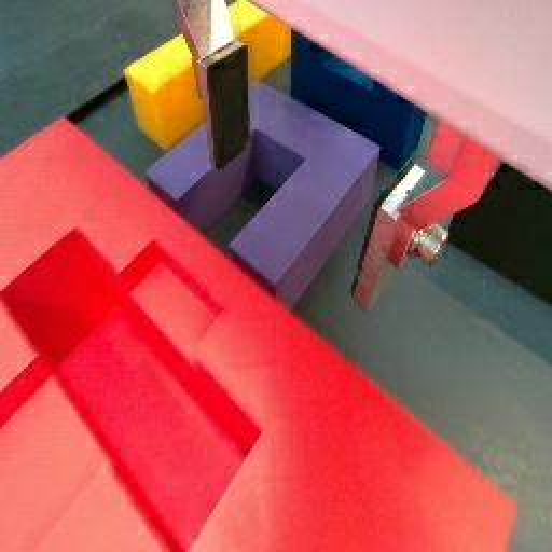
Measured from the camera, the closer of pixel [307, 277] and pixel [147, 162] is pixel [307, 277].
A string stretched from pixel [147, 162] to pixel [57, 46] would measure 11 cm.
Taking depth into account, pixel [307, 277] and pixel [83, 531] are 13 cm apart.
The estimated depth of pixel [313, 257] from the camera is 18 cm.
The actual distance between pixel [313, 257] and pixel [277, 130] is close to 7 cm.
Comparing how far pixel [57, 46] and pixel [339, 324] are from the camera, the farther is pixel [57, 46].
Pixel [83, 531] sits 9 cm from the camera.
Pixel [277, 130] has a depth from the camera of 21 cm.
